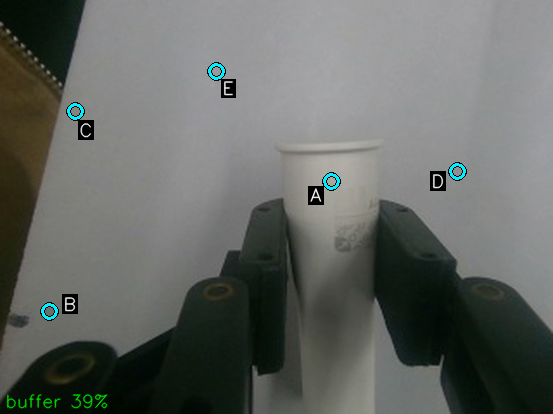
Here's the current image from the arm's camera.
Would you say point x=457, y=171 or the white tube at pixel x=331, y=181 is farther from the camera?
Point x=457, y=171.
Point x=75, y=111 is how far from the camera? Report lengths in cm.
12.8 centimetres.
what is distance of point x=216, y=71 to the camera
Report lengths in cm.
12.9 centimetres.
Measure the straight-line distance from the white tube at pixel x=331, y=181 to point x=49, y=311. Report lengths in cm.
10.4 centimetres.
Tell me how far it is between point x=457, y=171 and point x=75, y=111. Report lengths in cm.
13.3 centimetres.
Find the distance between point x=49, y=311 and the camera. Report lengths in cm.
12.5 centimetres.
